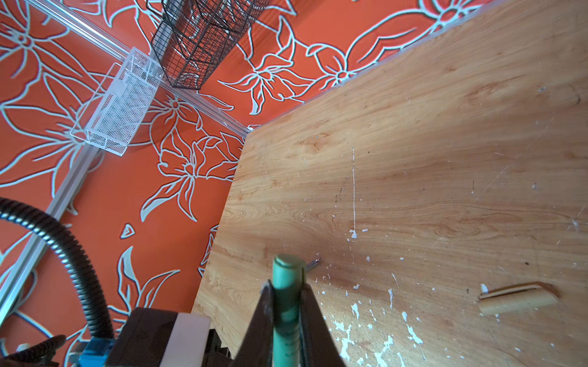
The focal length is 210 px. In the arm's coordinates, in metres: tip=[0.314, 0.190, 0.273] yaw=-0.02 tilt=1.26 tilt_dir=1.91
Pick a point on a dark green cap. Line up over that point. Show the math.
Dark green cap: at (286, 276)
Going straight down, the gripper lands at: (449, 320)
Error right in the image ≈ 0.011 m, after correcting for the viewing angle (in raw pixels, the point is left of the landing spot)
Error up in the image ≈ 0.004 m
Image right, in the arm's axes = (cos(yaw), sin(yaw)) = (cos(-0.02), sin(-0.02)) = (1.000, -0.020)
Image up, in the arm's axes = (-sin(yaw), cos(yaw)) = (0.020, 1.000)
Move = error right · image right + error up · image up = 0.011 · (1.000, -0.020) + 0.004 · (0.020, 1.000) = (0.011, 0.004) m
Target = tip + move = (0.314, 0.190) + (0.011, 0.004) = (0.325, 0.194) m
Distance to move = √(0.011² + 0.004²) = 0.012 m
Lined up to begin with (within 0.02 m)? 0.012 < 0.02, so yes
